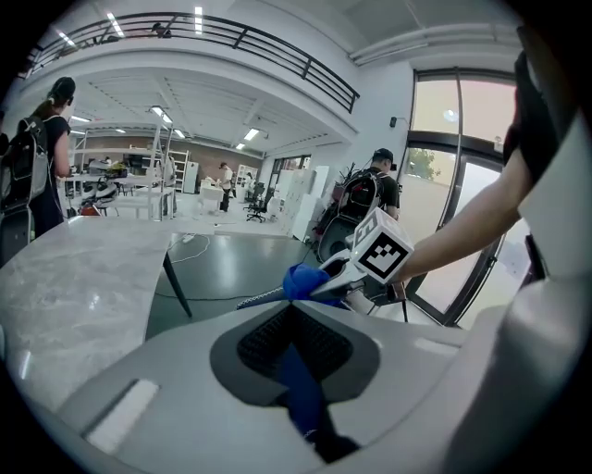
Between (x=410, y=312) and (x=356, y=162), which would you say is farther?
(x=356, y=162)

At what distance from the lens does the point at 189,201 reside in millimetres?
4255

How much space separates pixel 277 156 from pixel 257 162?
1043 mm

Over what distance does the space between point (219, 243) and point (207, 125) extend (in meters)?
4.364

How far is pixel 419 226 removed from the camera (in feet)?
5.800

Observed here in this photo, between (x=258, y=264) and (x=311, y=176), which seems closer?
(x=258, y=264)

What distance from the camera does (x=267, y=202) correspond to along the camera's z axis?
4.750 m

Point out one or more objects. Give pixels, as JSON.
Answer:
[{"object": "railed mezzanine", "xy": [269, 52]}]

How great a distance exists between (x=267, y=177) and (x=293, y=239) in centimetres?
394.7

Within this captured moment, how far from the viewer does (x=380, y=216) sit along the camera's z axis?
18.5 centimetres

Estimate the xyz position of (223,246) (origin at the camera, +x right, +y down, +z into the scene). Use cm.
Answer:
(-102.2, 17.3, 192.1)

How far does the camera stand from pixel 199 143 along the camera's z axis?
183.00 inches

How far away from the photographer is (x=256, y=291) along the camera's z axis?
134.6 cm

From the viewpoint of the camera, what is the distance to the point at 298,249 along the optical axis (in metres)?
2.646

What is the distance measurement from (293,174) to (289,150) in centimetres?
181.1

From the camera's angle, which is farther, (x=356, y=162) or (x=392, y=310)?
(x=356, y=162)

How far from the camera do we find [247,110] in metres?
2.529

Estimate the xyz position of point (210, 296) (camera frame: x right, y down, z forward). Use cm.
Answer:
(-73.1, 54.7, 107.2)
